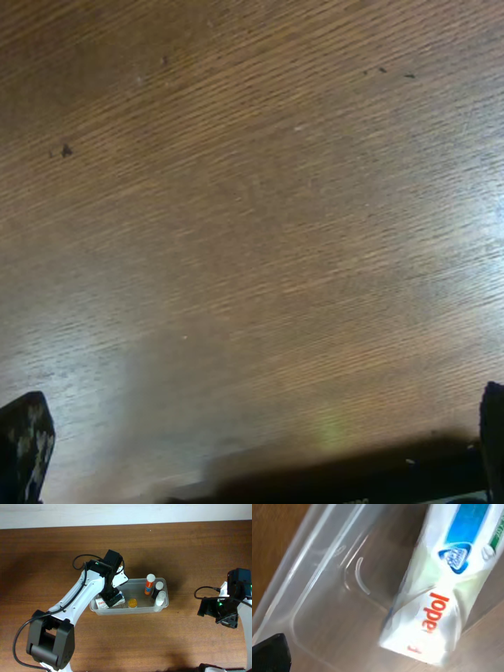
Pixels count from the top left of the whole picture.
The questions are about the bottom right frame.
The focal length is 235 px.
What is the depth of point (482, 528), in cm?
12.2
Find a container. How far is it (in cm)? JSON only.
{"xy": [314, 558], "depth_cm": 18.8}
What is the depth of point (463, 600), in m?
0.138
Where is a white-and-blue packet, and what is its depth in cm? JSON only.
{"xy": [450, 588], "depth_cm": 13.4}
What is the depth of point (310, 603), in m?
0.207
